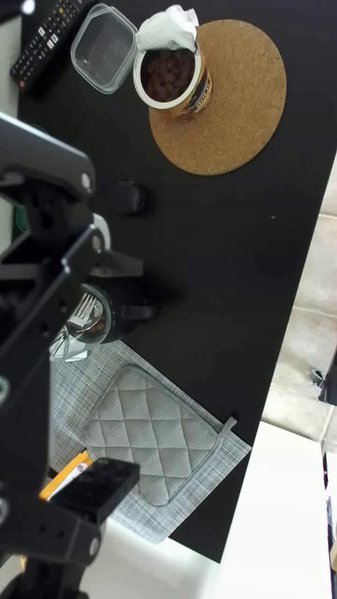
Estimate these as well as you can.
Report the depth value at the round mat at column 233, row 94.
445 millimetres
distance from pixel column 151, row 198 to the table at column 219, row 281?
163 millimetres
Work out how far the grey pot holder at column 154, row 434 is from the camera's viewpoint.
583 millimetres
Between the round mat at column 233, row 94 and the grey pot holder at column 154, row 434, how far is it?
525 millimetres
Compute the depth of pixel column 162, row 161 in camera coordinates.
503 millimetres
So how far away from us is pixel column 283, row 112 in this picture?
431 millimetres
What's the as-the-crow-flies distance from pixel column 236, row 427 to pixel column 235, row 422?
10 millimetres
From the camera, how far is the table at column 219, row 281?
503 millimetres
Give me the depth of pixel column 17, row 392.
73 millimetres
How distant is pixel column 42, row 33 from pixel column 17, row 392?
626 millimetres
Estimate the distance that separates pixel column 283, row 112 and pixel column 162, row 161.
173 millimetres
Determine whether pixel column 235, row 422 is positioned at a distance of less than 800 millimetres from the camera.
yes
